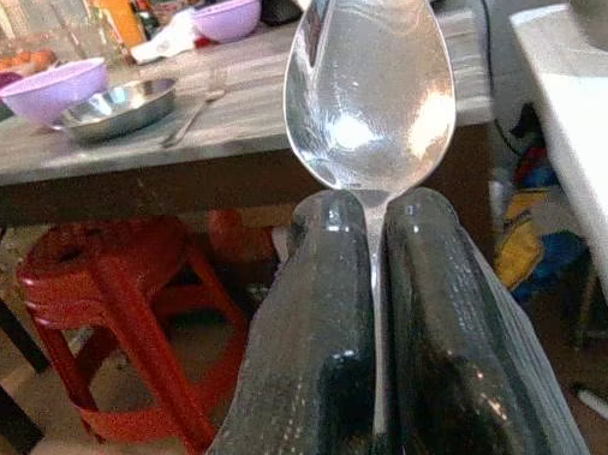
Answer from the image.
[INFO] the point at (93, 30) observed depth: 106 centimeters.
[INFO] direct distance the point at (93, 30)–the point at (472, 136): 96 centimeters.
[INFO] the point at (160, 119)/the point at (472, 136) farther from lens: The point at (160, 119).
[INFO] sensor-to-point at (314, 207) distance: 9 centimeters.
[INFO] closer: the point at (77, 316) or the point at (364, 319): The point at (364, 319).
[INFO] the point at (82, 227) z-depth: 98 centimeters.
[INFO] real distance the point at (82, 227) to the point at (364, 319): 102 centimeters.
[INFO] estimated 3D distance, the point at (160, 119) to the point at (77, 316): 50 centimeters.
